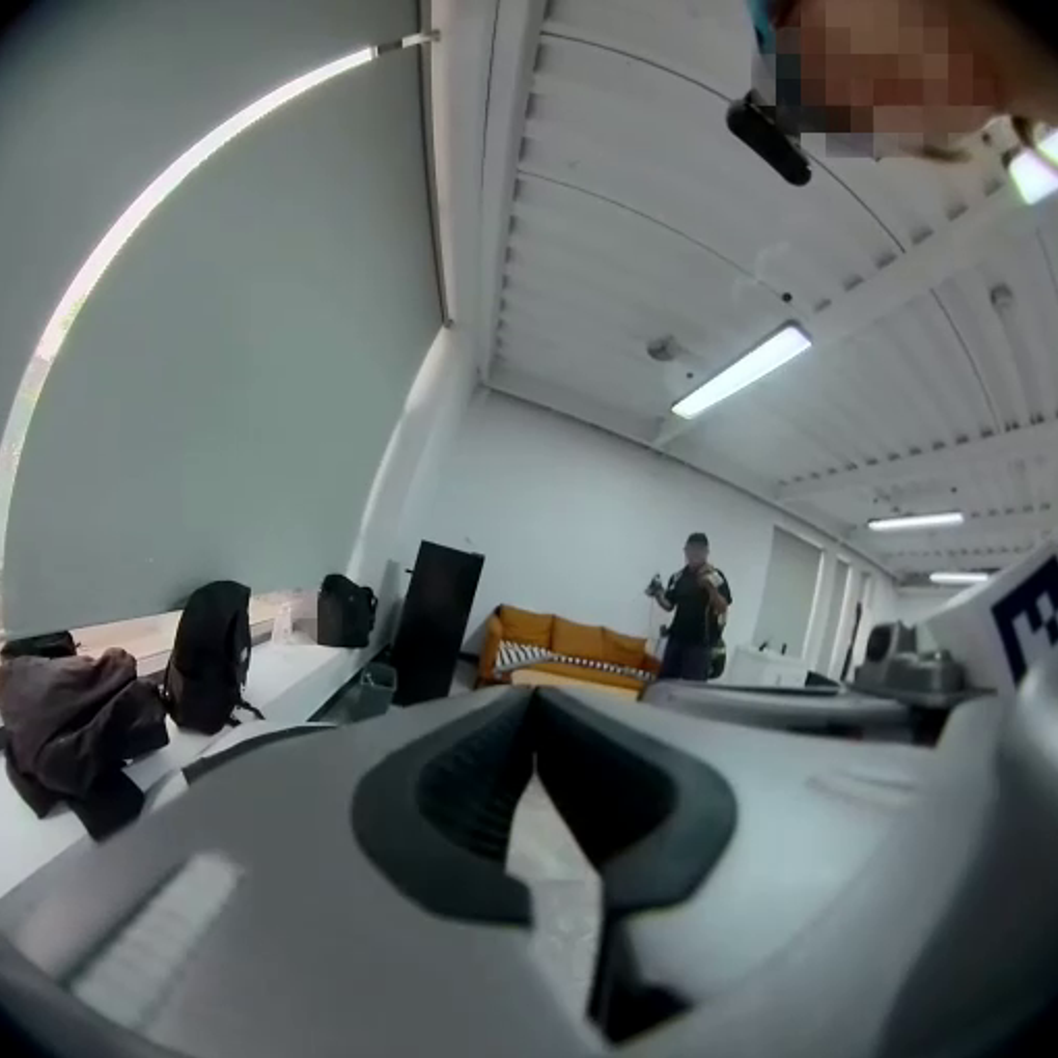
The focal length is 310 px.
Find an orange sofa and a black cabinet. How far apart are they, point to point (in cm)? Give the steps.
Orange sofa: pixel (571, 646), depth: about 272.3 cm
Black cabinet: pixel (438, 621), depth: about 178.4 cm
Gap across the image: about 105.1 cm
Depth gap = 272.3 - 178.4 = 93.9 cm
Straight-line distance = sqrt(gap across the image^2 + depth gap^2) = sqrt(105.1^2 + 93.9^2) = 140.9 cm
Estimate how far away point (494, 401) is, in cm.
304.8
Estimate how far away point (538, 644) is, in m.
2.68
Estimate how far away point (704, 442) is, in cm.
316.8
